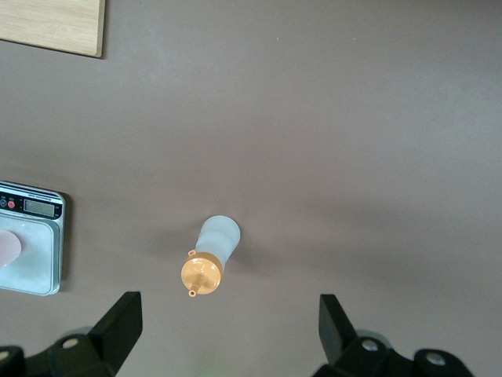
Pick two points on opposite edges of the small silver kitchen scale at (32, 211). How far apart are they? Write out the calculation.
True size: about 19.8 cm
Edge pixels: (32, 187), (32, 293)
Size in the image = 293 - 187 = 106 px
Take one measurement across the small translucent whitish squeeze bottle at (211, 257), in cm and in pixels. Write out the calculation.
True size: about 4.5 cm
Edge pixels: (194, 249), (224, 263)
Size in the image = sqrt((224 - 194)^2 + (263 - 249)^2) = 33 px
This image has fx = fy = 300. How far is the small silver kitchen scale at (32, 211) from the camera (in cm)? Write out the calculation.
Depth = focal length * true size / size in the image = 300 * 19.8 / 106 = 56.0 cm
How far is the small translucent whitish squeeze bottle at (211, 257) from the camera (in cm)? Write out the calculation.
Depth = focal length * true size / size in the image = 300 * 4.5 / 33 = 40.9 cm
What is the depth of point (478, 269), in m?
0.542
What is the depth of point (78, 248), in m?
0.573
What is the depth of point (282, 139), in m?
0.509
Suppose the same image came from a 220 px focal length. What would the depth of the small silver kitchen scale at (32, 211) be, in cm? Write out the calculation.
Depth = focal length * true size / size in the image = 220 * 19.8 / 106 = 41.1 cm
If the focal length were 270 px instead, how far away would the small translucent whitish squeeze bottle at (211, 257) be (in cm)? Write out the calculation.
Depth = focal length * true size / size in the image = 270 * 4.5 / 33 = 36.8 cm
